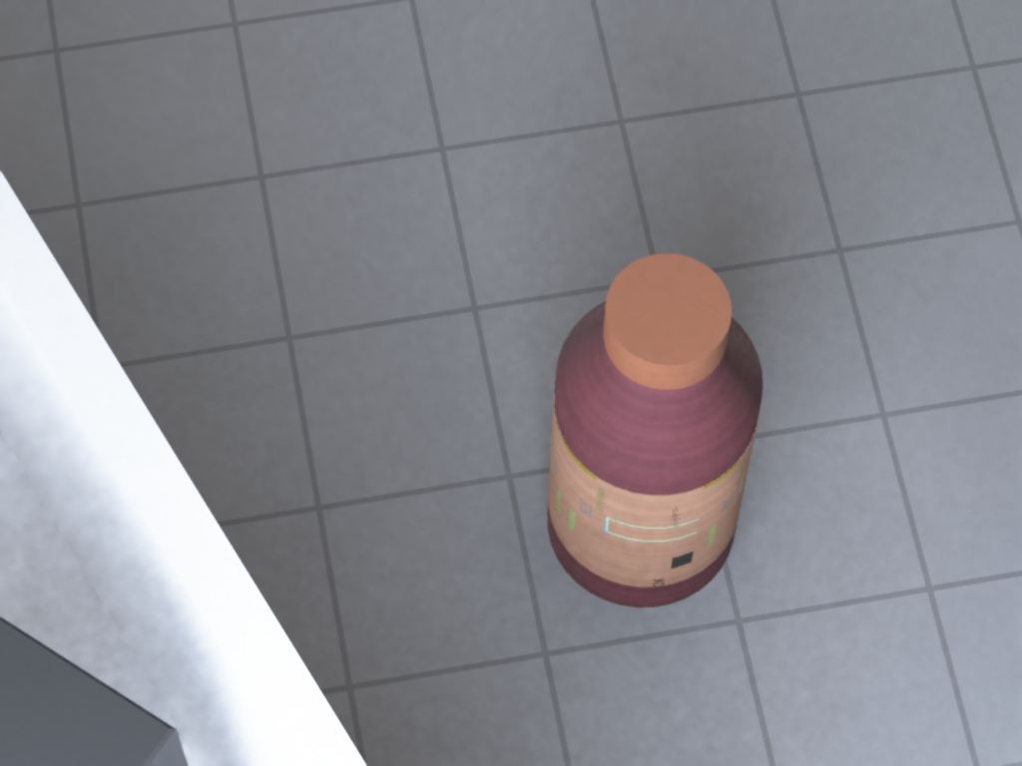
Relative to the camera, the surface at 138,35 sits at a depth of 90.5 cm.
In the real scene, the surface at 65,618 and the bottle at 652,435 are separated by 18.0 cm, point to point.
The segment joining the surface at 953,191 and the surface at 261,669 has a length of 32.7 cm.
